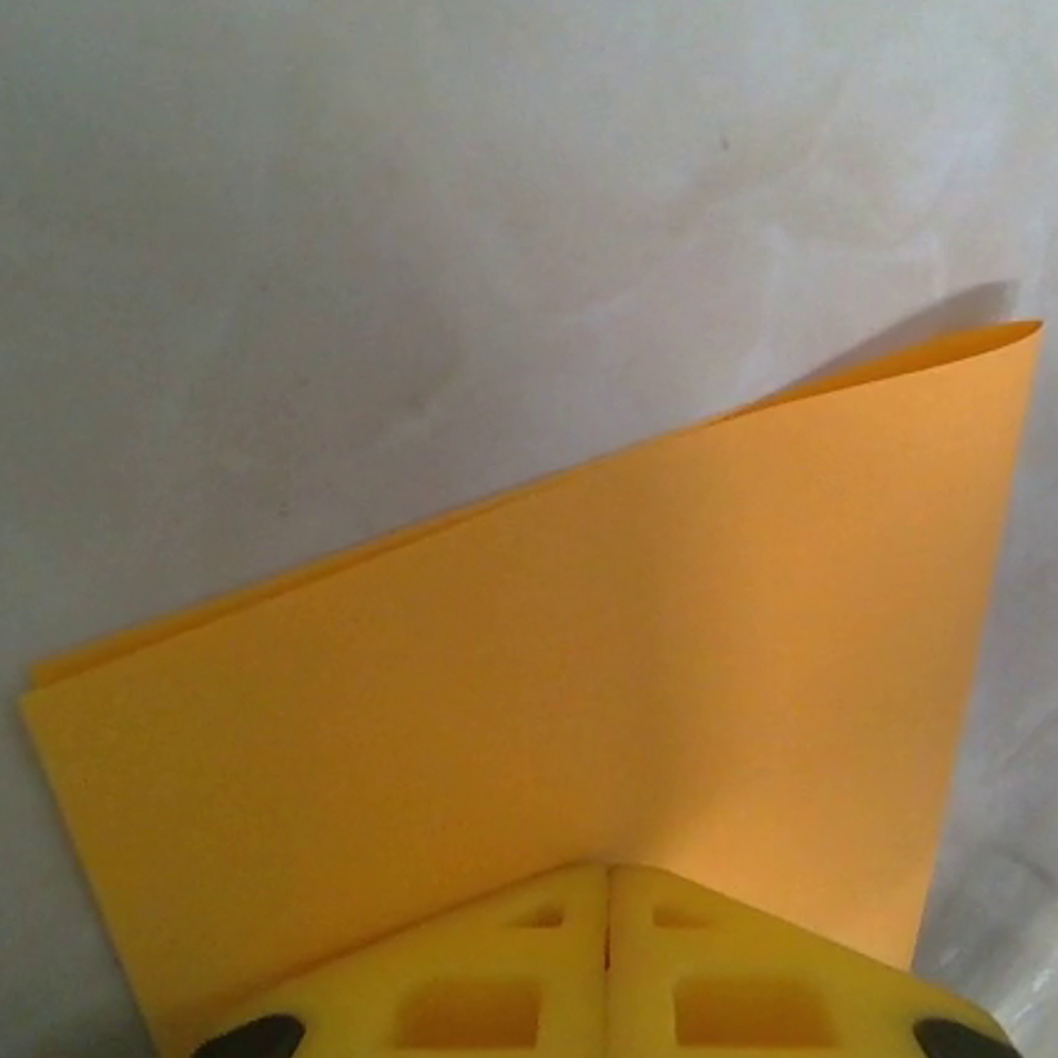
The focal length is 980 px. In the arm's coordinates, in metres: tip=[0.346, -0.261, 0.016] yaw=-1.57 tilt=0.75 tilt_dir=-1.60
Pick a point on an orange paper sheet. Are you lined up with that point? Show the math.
Orange paper sheet: pixel (683, 655)
Where the gripper would land if lowered straight down: (596, 906)
Gap right in the picture ≈ 0.008 m
Gap up in the picture ≈ 0.026 m
Picture right, in the arm's axes = (cos(yaw), sin(yaw)) = (cos(-1.57), sin(-1.57)) = (0.001, -1.000)
Picture up, in the arm's axes = (-sin(yaw), cos(yaw)) = (1.000, 0.001)
Move = gap right × picture right + gap up × picture up = 0.008 × (0.001, -1.000) + 0.026 × (1.000, 0.001) = (0.026, -0.008) m
New position = tip + move = (0.346, -0.261) + (0.026, -0.008) = (0.372, -0.269) m
Distance to move = √(0.026² + (-0.008)²) = 0.027 m
Lined up (within 0.02 m)? 0.027 ≥ 0.02, so no
